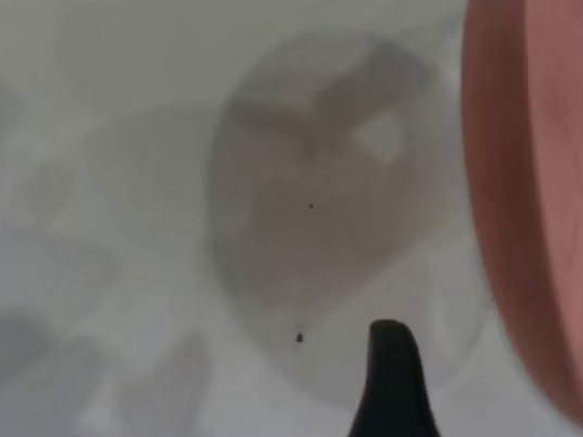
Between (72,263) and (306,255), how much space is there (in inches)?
4.54

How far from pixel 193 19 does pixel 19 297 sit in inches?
6.23

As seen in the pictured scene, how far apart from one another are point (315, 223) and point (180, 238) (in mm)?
75

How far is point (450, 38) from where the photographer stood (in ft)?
1.38

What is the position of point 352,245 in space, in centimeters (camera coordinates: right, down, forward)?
(3.3, 1.5, 35.4)

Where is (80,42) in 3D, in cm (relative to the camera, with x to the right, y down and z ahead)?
(-9.6, -8.0, 30.3)

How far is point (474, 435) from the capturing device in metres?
0.37

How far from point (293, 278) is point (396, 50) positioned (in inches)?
6.19

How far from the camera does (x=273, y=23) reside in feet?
1.17

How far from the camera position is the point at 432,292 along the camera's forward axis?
14.74 inches

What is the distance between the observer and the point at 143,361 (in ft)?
0.95

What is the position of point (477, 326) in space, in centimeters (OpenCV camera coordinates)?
(10.9, 6.3, 38.6)

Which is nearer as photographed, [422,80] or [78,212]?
[78,212]

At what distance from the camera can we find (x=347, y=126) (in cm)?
36.7

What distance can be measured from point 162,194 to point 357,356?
130mm

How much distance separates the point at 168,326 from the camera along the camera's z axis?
297mm

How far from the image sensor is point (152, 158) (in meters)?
0.31

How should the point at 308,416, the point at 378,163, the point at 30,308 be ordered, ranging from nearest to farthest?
the point at 30,308
the point at 308,416
the point at 378,163

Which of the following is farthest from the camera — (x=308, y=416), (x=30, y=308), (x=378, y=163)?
(x=378, y=163)

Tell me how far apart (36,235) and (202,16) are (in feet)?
0.45

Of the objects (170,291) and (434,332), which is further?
(434,332)

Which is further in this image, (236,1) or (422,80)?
(422,80)

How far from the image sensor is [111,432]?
27.7 centimetres
